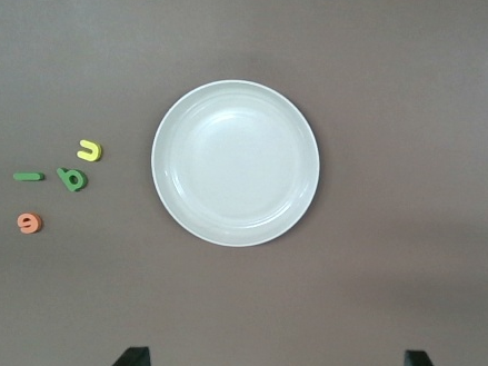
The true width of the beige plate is 20.0 centimeters.
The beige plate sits 53.1 centimeters from the camera.
